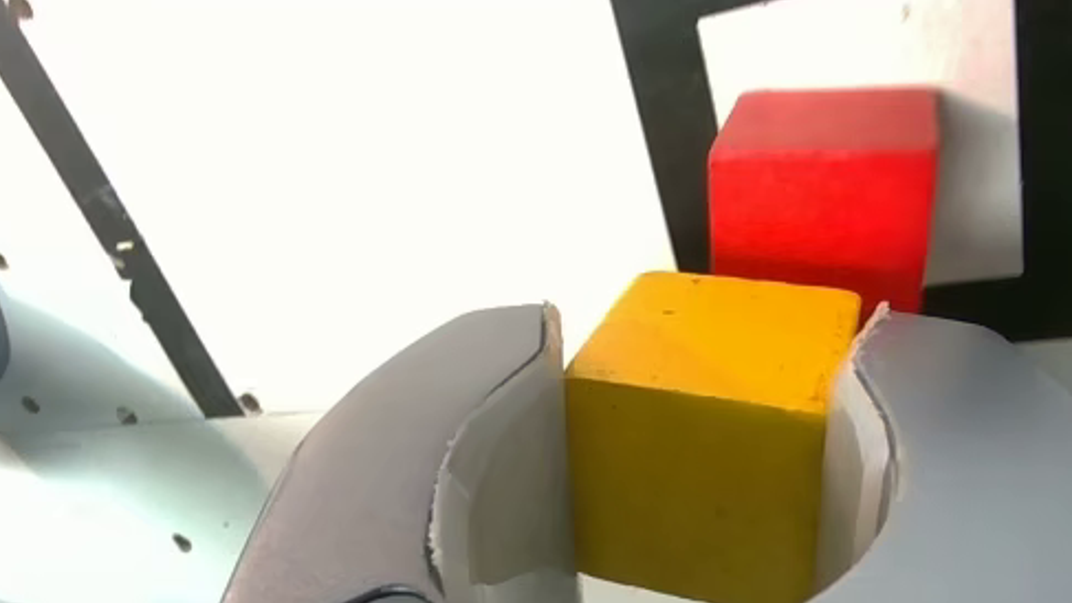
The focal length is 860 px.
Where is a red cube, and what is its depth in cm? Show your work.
Location: (822, 177)
Edges: (709, 202), (932, 202)
Size in pixels = 932 − 709 = 223 px
Actual size ≈ 3.8 cm
Distance = focal length × actual size / size in pixels = 860 × 3.8 / 223 = 14.7 cm
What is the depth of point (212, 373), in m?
0.302
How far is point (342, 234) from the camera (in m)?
0.250
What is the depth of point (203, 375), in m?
0.304
